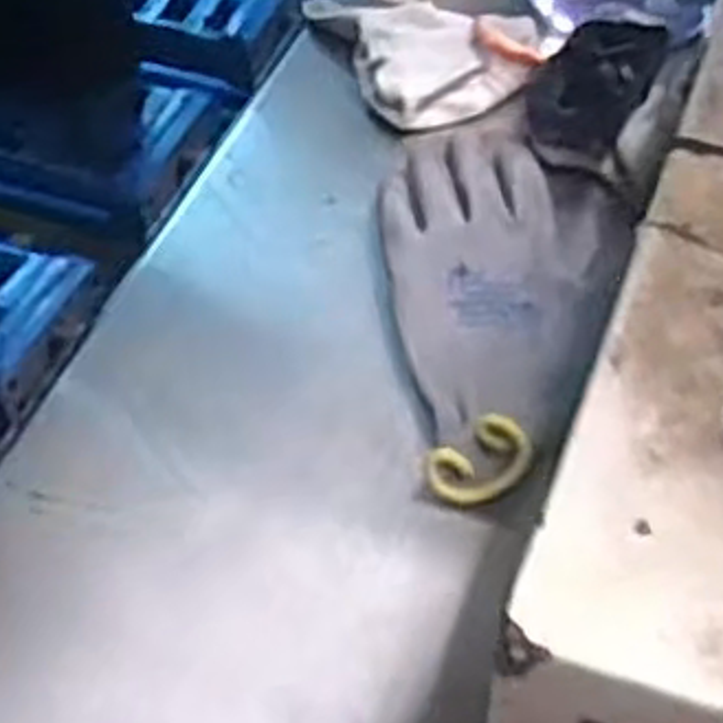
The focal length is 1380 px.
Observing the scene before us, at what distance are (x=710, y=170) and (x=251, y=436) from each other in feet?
0.753

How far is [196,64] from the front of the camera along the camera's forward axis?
814 mm

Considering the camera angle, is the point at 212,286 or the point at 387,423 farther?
the point at 212,286

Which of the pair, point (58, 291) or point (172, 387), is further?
point (58, 291)

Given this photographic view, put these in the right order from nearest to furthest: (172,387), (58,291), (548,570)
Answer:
(548,570) → (172,387) → (58,291)

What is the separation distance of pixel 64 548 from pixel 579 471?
0.239 meters

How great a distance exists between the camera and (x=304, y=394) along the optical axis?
0.605 metres

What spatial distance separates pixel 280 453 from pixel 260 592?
0.068 m

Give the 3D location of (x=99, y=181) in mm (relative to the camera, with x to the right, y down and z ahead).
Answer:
(-141, -97, 745)

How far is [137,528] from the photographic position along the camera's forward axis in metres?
0.552

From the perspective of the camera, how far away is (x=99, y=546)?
0.544m

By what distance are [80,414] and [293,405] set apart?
9.2 cm

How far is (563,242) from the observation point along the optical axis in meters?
0.656

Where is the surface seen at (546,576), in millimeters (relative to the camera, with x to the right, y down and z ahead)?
(48, 56, 362)

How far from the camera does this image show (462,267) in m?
0.637

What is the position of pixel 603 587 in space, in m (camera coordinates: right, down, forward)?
(0.062, 0.058, 0.359)

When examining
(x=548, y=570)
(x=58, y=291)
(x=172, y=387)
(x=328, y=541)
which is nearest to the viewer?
(x=548, y=570)

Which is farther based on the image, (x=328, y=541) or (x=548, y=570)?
(x=328, y=541)

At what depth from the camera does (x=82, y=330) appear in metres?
0.665

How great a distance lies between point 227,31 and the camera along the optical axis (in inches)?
32.84

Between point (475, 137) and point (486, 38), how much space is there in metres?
0.060

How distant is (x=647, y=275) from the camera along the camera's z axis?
43.4 cm
